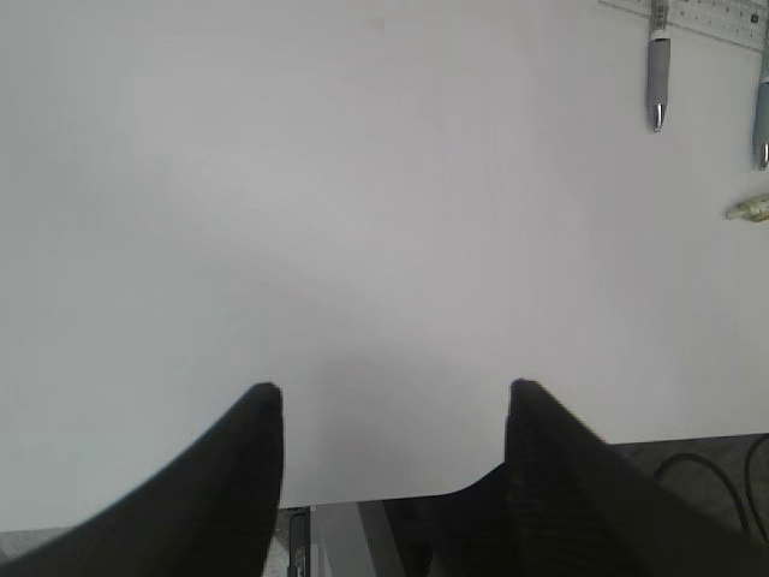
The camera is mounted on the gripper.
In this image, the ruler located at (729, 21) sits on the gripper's right.
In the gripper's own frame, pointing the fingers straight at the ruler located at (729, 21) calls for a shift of 8 inches right and 3 inches up.
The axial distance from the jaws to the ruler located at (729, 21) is 12 inches.
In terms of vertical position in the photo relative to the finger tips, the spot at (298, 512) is further down.
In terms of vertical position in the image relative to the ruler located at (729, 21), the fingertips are further down.
